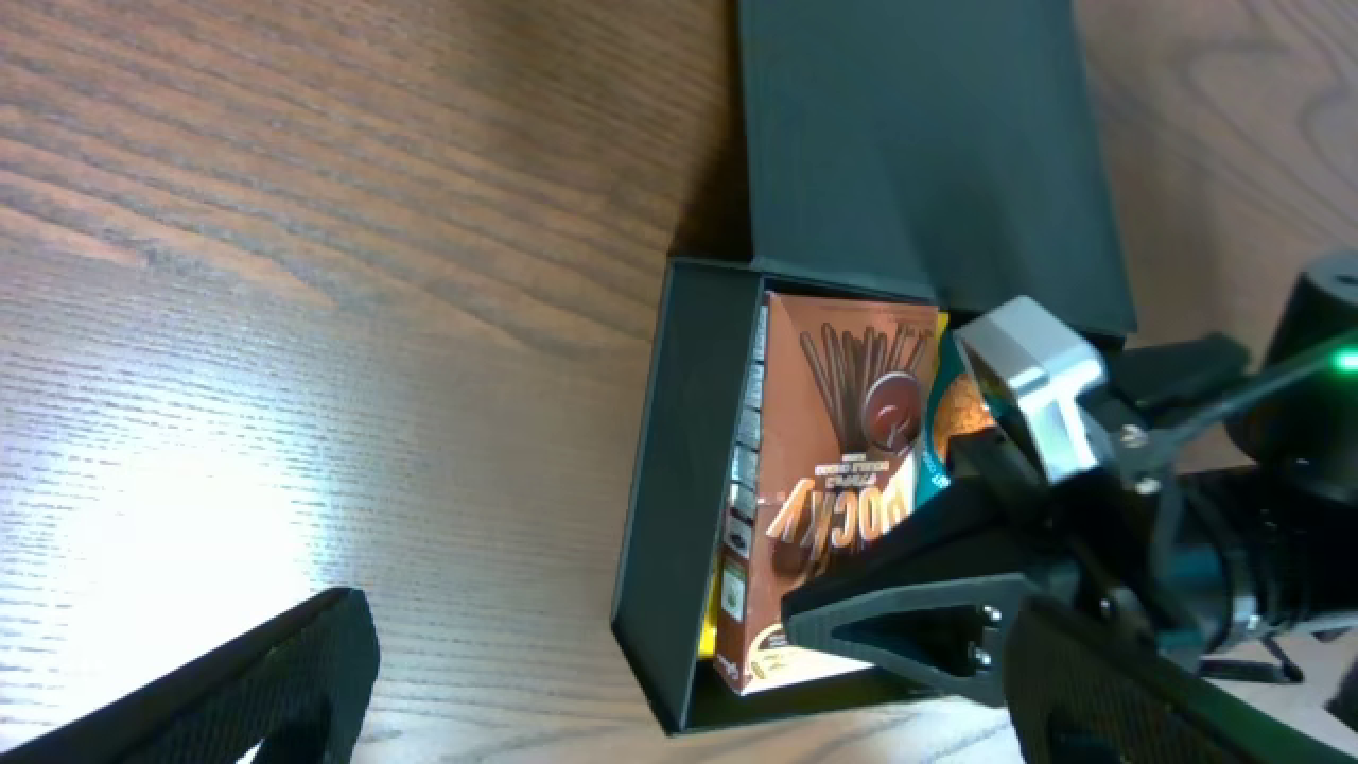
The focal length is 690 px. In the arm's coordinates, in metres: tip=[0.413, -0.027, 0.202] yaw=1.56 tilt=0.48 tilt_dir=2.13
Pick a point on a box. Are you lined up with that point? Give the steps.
Box: pixel (930, 192)
Where the gripper would land: (477, 367)
Error right in the image ≈ 0.168 m
Error up in the image ≈ 0.073 m
Image right, in the arm's axes = (cos(yaw), sin(yaw)) = (cos(1.56), sin(1.56)) = (0.011, 1.000)
Image up, in the arm's axes = (-sin(yaw), cos(yaw)) = (-1.000, 0.011)
Move = error right × image right + error up × image up = 0.168 × (0.011, 1.000) + 0.073 × (-1.000, 0.011) = (-0.071, 0.169) m
Target = tip + move = (0.413, -0.027) + (-0.071, 0.169) = (0.342, 0.142) m
Distance to move = √((-0.071)² + 0.169²) = 0.183 m
Lined up (within 0.02 m)? 0.183 ≥ 0.02, so no
